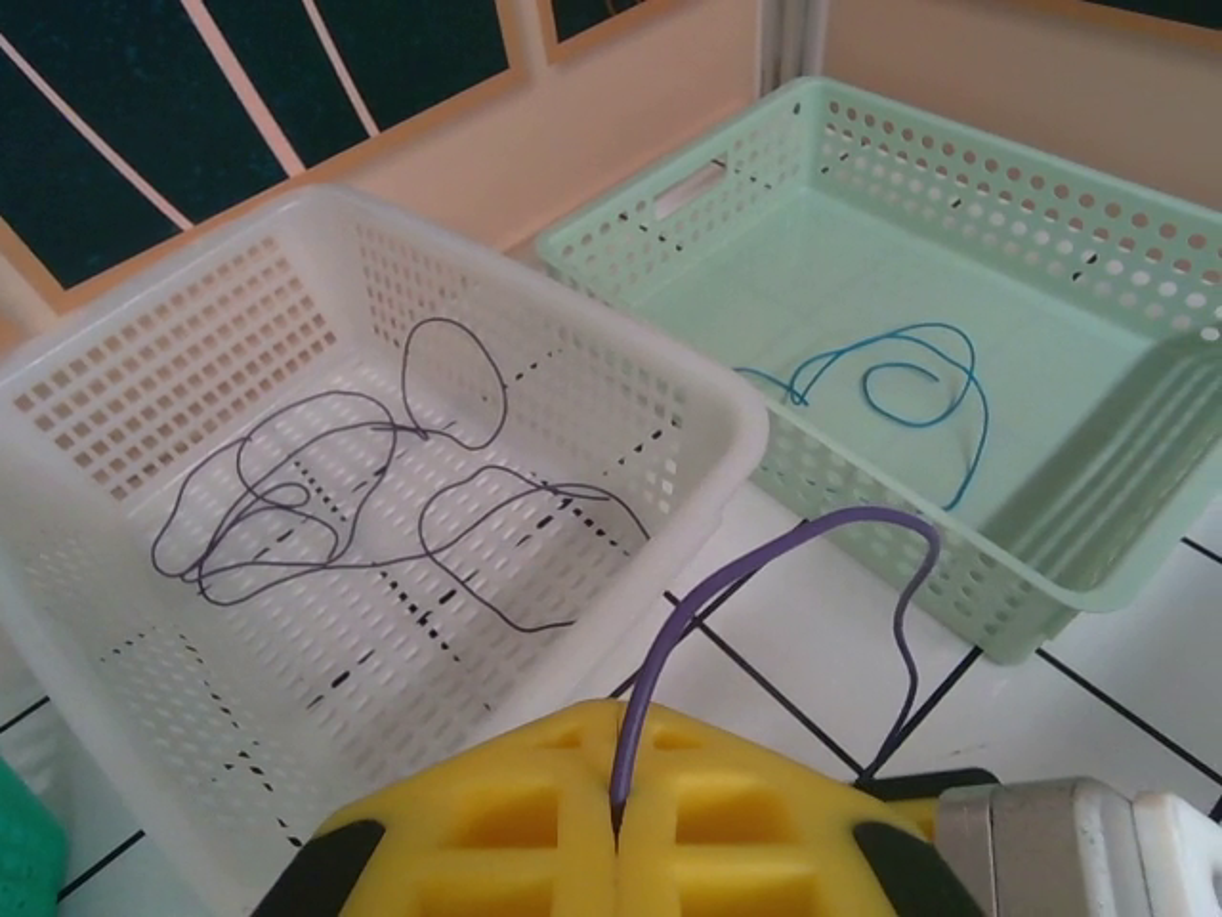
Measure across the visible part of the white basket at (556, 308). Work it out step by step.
True size: about 26.6 cm
Opposite edges: (49, 689), (613, 314)
Size in pixels = sqrt((613 - 49)^2 + (689 - 314)^2) = 677 px
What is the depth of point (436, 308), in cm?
43.5
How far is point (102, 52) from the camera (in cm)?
36.5
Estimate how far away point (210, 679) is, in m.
0.372
